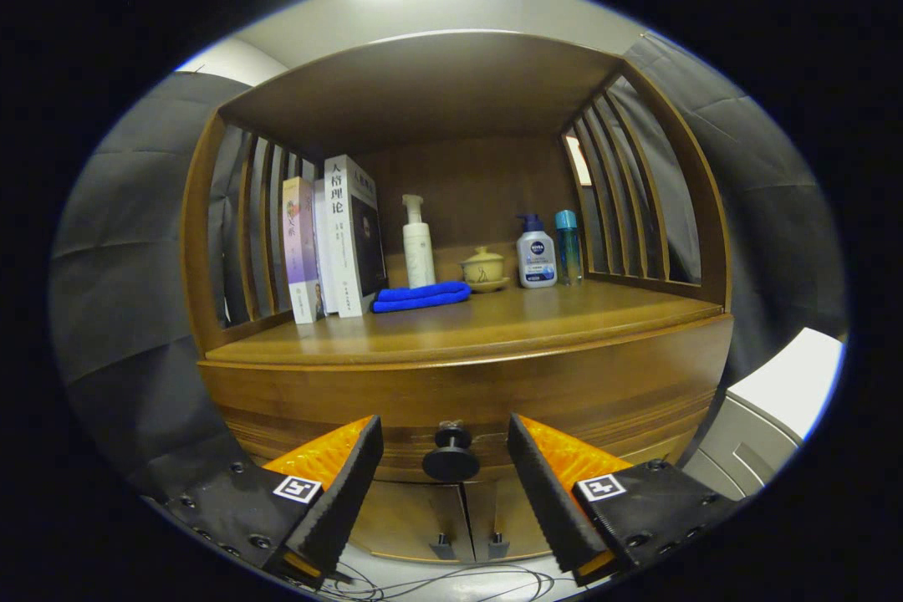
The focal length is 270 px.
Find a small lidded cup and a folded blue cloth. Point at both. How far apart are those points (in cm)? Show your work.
Small lidded cup: pixel (483, 267), depth ~ 41.5 cm
Folded blue cloth: pixel (420, 297), depth ~ 35.5 cm
Difference across the image ~ 10.6 cm
Depth difference = 41.5 - 35.5 = 6.0 cm
Distance = sqrt(difference across the image**2 + depth difference**2) = sqrt(10.6**2 + 6.0**2) = 12.2 cm
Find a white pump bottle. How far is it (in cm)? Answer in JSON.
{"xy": [417, 242], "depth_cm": 40.5}
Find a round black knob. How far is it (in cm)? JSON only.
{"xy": [451, 458], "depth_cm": 14.3}
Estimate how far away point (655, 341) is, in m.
0.16
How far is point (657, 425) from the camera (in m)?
0.18
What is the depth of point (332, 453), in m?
0.10
